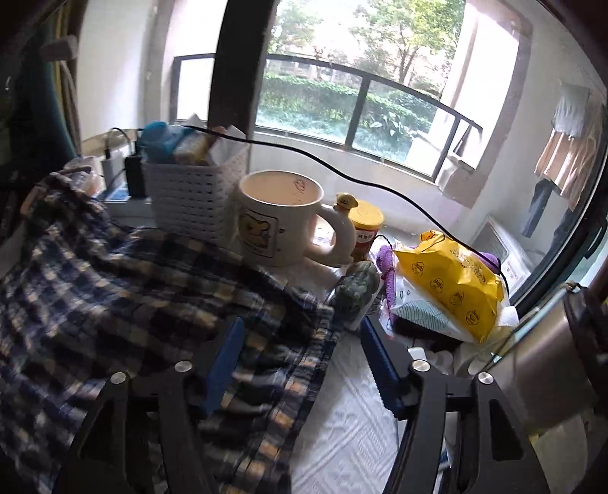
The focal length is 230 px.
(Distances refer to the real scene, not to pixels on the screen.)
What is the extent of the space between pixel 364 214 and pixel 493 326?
0.644ft

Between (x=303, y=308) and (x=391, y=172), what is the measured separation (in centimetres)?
170.7

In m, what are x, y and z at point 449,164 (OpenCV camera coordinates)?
(1.129, -0.727, 1.419)

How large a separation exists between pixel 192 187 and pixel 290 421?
8.49 inches

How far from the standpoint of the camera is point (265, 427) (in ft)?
0.406

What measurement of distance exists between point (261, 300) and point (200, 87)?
194.6 cm

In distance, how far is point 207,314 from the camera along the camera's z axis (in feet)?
0.551

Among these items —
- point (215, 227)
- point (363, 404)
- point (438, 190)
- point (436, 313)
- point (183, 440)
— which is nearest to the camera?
point (183, 440)

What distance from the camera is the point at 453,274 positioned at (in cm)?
19.9

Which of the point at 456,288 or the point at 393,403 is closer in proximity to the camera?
the point at 393,403

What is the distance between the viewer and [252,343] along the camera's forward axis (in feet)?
0.556

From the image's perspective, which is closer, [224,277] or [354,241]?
[224,277]

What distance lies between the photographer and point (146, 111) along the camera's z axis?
51.23 inches

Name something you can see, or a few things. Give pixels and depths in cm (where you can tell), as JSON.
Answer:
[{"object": "white basket", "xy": [194, 198], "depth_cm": 20.7}, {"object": "pants", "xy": [125, 289], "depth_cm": 17.8}, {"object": "steel flask", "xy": [551, 361]}, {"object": "large mug", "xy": [277, 220], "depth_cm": 22.9}, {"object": "yellow-lidded jar", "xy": [365, 228], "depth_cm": 25.4}, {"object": "yellow bag", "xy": [448, 281], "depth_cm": 20.1}]

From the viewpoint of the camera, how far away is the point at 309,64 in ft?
3.976

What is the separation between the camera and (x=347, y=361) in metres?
0.190

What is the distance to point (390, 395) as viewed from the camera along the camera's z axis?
0.069m

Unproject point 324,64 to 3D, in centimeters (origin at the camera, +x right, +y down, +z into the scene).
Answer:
(15.7, -135.6, 120.0)
